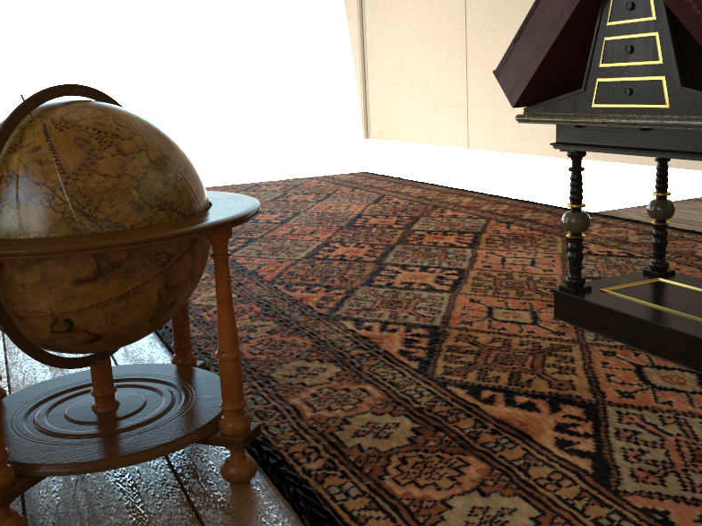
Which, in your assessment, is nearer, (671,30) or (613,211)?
(671,30)

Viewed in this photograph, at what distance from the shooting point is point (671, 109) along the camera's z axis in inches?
135

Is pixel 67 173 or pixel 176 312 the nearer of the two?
pixel 67 173

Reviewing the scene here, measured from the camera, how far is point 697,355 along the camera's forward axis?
3.63 meters

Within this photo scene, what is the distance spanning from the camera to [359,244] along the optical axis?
691cm

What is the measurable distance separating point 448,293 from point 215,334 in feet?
5.10

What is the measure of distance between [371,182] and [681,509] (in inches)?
348

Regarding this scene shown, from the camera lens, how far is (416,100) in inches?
694

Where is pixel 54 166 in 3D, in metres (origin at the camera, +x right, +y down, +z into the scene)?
(-0.92, -0.30, 2.48)

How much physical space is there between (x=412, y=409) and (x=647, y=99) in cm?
173

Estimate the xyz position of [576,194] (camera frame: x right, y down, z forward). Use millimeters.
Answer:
(1236, -373, 4323)

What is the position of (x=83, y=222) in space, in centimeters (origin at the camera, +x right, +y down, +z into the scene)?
(-82, -12, 246)

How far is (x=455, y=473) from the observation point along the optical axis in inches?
111

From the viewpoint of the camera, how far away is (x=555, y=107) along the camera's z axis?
4.12 m

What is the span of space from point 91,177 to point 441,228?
519cm

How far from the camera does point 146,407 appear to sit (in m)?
3.04

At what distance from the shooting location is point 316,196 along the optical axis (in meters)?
9.96

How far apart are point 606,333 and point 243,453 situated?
2181 millimetres

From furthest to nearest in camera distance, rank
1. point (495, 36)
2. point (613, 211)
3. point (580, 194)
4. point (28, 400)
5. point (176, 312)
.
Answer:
point (495, 36) → point (613, 211) → point (580, 194) → point (28, 400) → point (176, 312)

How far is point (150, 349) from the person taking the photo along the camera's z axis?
4461mm

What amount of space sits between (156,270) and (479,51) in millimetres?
13426

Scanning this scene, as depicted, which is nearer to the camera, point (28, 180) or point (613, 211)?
point (28, 180)

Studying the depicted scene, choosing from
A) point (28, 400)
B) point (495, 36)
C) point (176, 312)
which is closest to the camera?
point (176, 312)
